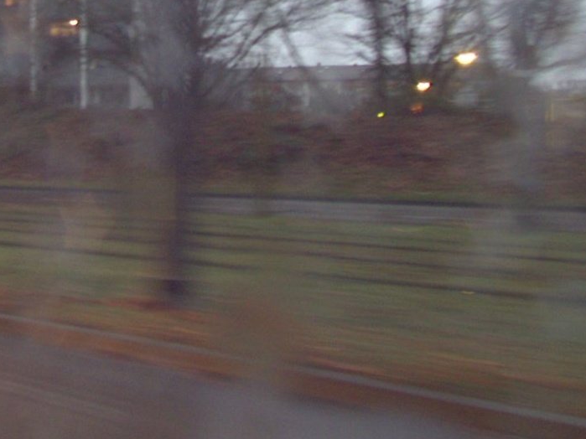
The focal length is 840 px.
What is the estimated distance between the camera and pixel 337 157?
28.7 m

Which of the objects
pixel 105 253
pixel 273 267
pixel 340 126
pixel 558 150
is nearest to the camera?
pixel 273 267

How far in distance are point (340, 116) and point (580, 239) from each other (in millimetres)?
18450

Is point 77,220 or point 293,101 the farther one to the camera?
point 293,101

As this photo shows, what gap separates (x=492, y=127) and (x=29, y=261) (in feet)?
69.5

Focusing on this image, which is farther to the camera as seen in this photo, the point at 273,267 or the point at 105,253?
the point at 105,253

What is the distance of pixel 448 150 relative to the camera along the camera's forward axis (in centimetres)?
2755

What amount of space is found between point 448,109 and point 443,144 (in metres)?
3.59

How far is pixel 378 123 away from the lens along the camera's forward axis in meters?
30.4

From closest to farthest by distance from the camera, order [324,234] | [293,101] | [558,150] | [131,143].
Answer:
[324,234]
[558,150]
[131,143]
[293,101]

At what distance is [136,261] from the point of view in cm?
987

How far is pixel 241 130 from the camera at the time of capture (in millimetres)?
32369

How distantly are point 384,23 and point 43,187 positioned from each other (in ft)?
45.7

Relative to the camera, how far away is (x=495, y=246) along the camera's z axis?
40.3 feet

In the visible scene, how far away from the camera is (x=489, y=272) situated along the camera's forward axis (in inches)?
365

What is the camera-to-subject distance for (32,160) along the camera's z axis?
34.5m

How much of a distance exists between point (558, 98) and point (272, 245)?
65.1 ft

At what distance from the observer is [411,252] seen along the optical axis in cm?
1114

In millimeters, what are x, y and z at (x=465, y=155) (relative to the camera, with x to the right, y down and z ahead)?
(5085, -1940, 26970)

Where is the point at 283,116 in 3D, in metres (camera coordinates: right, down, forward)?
(-0.40, -3.86, 32.79)

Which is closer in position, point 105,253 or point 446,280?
point 446,280

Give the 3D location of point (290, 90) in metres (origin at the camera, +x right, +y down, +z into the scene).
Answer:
(-0.13, -5.18, 35.15)

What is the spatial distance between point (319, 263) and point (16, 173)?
91.8ft
